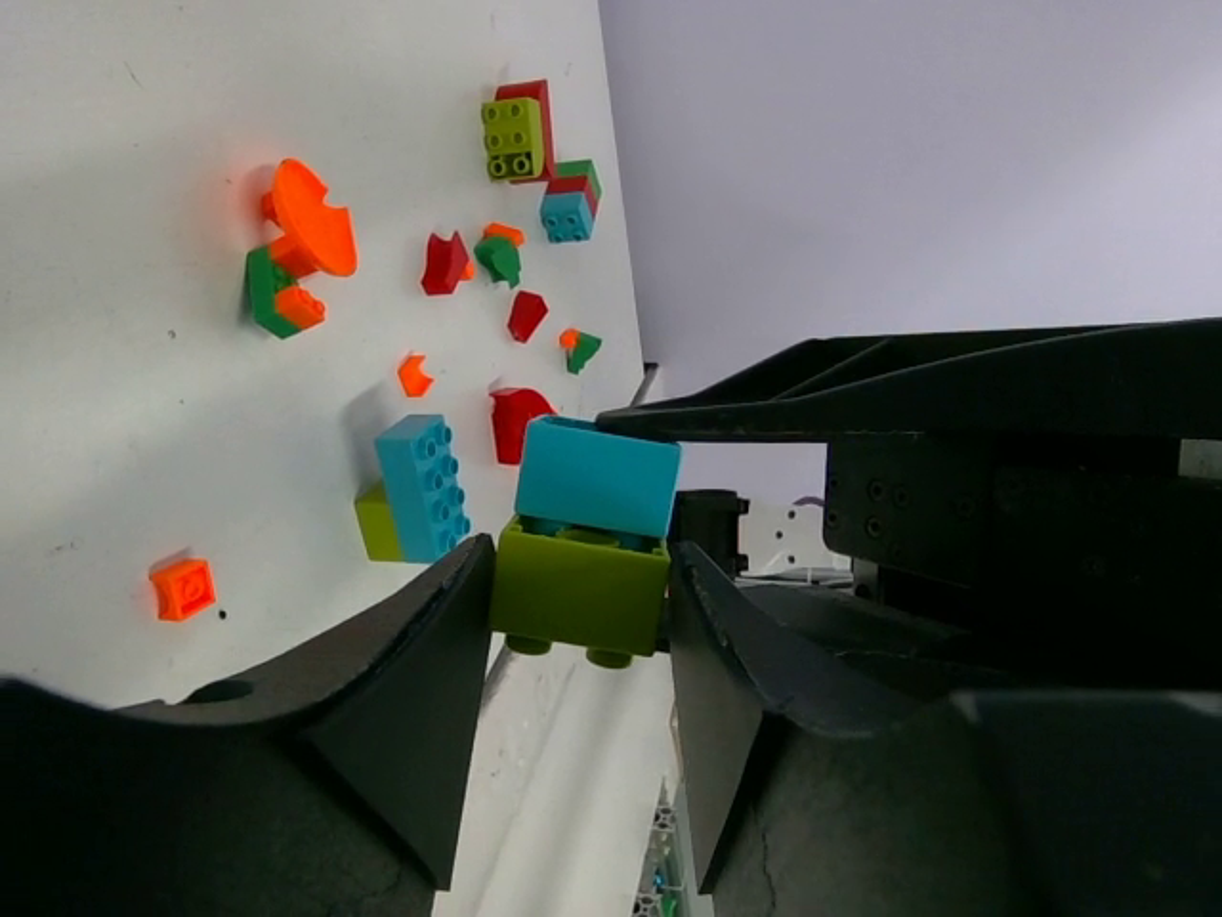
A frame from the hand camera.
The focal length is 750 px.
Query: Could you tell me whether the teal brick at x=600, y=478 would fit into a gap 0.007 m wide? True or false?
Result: False.
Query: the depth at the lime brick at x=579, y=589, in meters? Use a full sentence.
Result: From where the picture was taken, the lime brick at x=579, y=589 is about 0.140 m away.
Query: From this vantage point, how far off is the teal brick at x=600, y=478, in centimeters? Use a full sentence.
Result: The camera is separated from the teal brick at x=600, y=478 by 14.9 cm.
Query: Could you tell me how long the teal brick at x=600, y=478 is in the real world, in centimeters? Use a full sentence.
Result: The longest visible dimension of the teal brick at x=600, y=478 is 3.1 cm.
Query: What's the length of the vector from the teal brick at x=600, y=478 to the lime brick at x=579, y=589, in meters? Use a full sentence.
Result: The lime brick at x=579, y=589 lies at a distance from the teal brick at x=600, y=478 of about 0.023 m.
